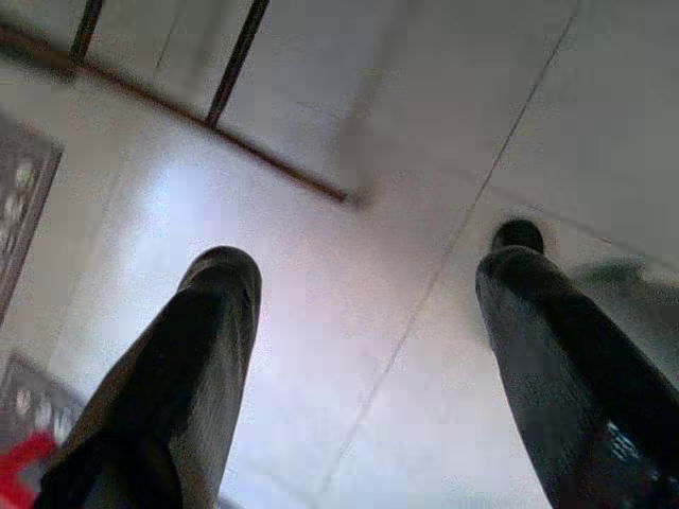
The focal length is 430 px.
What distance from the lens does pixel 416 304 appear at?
2.046ft

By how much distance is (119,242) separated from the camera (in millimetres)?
750

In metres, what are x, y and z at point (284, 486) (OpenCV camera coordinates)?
(-0.090, 0.366, 0.687)

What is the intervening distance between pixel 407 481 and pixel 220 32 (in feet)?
2.426

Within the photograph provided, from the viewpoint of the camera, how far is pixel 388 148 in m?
0.615

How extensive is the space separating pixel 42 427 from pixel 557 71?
3.362 ft

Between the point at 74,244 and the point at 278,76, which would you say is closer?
the point at 278,76

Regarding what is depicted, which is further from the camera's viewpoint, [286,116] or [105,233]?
[105,233]

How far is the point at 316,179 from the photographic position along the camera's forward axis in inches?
24.35

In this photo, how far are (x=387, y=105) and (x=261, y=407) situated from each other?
0.494m

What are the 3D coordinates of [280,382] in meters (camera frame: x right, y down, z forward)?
(-0.095, 0.198, 0.675)

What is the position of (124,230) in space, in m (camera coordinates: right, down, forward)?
(-0.372, -0.041, 0.745)

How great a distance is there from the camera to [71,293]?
785 mm

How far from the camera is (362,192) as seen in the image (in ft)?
2.056

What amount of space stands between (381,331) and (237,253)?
551 millimetres

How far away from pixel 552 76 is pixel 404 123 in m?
0.196

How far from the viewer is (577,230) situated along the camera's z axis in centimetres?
56.6

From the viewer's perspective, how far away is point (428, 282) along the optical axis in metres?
0.617

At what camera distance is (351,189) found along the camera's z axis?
0.630 m

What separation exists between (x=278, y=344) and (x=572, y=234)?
1.453 ft

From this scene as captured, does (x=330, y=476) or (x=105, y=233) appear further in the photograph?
(x=105, y=233)
